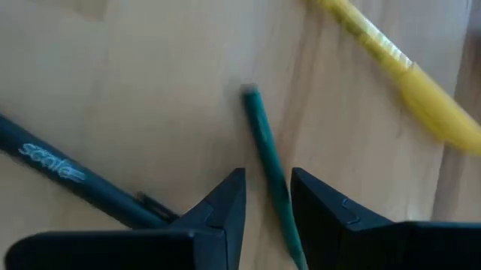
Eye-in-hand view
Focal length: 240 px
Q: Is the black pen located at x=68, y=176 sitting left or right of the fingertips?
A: Left
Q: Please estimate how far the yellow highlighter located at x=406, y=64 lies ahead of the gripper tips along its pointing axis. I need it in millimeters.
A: 27 mm
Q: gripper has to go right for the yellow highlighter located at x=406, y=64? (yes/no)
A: Yes
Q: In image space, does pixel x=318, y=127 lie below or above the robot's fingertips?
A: Above
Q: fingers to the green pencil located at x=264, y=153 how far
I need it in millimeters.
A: 11 mm
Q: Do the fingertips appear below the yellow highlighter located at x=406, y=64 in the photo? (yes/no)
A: Yes
